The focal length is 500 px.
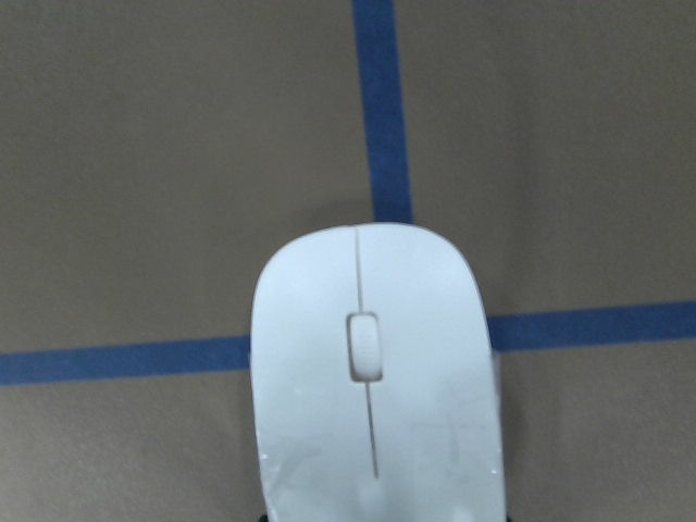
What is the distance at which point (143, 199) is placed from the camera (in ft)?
0.49

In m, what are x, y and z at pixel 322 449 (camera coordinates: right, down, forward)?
(-0.006, 0.047, 0.128)

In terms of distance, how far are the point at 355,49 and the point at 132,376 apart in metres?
0.12

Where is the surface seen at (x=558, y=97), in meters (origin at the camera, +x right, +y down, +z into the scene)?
(0.057, -0.045, 0.137)

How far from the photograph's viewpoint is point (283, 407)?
0.13m

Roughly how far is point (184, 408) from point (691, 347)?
15.3 centimetres

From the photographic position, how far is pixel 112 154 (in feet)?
0.49

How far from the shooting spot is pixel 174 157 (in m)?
0.15

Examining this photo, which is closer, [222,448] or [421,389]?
[421,389]

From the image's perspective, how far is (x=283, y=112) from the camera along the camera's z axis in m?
0.14

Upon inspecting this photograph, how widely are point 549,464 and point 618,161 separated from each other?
3.63 inches

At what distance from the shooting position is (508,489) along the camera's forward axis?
0.16m

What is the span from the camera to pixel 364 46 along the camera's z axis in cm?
13.8

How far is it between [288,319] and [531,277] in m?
0.07

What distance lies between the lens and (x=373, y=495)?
0.13 meters

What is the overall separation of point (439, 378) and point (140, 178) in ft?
0.34

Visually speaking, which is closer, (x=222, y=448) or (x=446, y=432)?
(x=446, y=432)

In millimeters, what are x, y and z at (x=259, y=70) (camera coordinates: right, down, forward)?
(-25, -54, 140)

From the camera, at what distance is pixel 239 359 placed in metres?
0.16

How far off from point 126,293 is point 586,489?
153 millimetres
